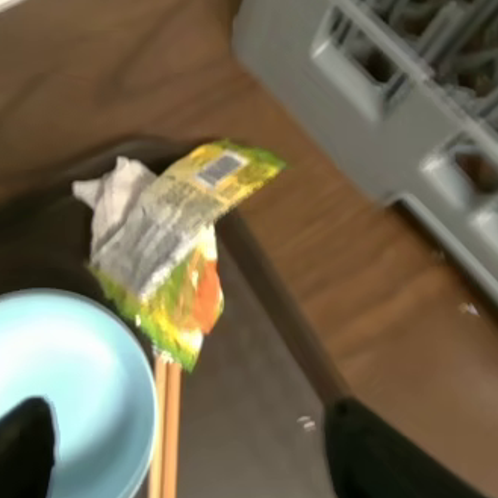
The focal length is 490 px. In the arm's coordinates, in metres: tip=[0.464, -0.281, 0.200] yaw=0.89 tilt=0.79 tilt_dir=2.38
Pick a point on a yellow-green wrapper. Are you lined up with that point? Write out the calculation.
Yellow-green wrapper: pixel (176, 235)
Where the gripper would land if lowered straight down: (162, 419)
Error right in the image: about 0.004 m
Error up in the image: about 0.093 m
Image right, in the arm's axes = (cos(yaw), sin(yaw)) = (cos(0.89), sin(0.89)) = (0.629, 0.777)
Image up, in the arm's axes = (-sin(yaw), cos(yaw)) = (-0.777, 0.629)
Move = error right * image right + error up * image up = 0.004 * (0.629, 0.777) + 0.093 * (-0.777, 0.629) = (-0.070, 0.062) m
Goal = tip + move = (0.464, -0.281) + (-0.070, 0.062) = (0.394, -0.219) m
Length of the move = sqrt((-0.070)^2 + 0.062^2) = 0.094 m
Lined up (within 0.02 m)? 0.094 >= 0.02, so no
